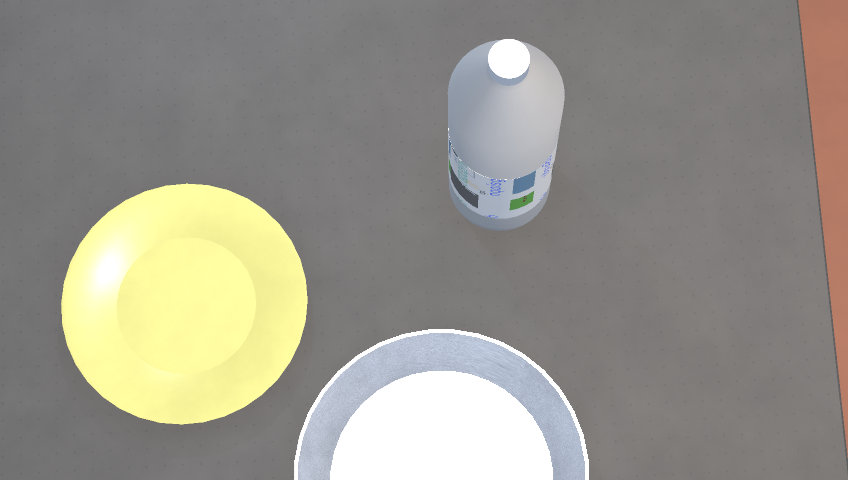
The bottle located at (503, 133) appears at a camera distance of 4.7ft.
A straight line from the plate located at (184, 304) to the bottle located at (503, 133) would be 1.2ft long.
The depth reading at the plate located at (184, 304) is 5.4ft.
